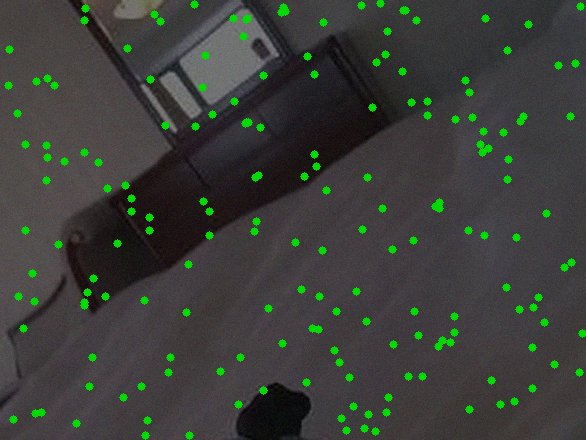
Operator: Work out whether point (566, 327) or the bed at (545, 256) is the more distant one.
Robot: The bed at (545, 256) is farther.
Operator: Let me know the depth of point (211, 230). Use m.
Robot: The camera is 3.11 meters from point (211, 230).
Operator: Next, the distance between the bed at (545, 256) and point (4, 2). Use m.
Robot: About 3.54 meters, straight-line.
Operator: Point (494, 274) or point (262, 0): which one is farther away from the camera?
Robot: point (262, 0)
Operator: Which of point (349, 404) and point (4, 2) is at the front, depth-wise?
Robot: The closer one is point (349, 404).
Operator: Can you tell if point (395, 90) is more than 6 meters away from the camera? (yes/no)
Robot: no
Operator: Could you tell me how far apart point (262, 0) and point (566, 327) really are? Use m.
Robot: 3.13 meters or so.
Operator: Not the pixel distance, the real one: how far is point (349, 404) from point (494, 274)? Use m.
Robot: About 0.12 meters.
